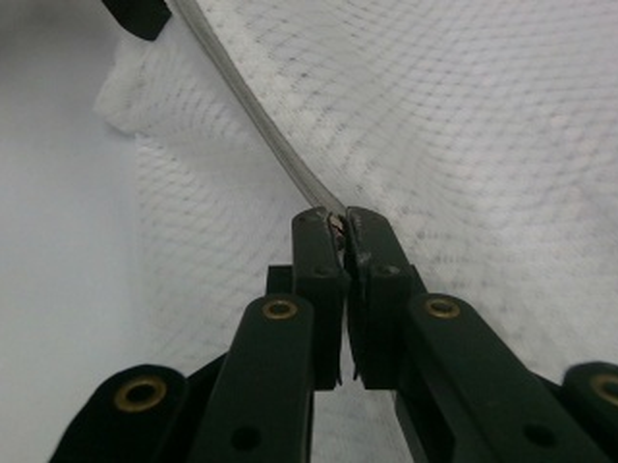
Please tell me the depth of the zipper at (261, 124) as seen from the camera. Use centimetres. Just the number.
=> 11.2
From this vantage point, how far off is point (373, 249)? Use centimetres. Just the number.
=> 8.3
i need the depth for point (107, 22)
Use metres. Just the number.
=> 0.243
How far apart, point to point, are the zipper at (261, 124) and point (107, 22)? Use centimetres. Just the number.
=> 19.2
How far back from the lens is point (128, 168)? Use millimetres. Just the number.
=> 185
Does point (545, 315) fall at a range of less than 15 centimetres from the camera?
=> Yes
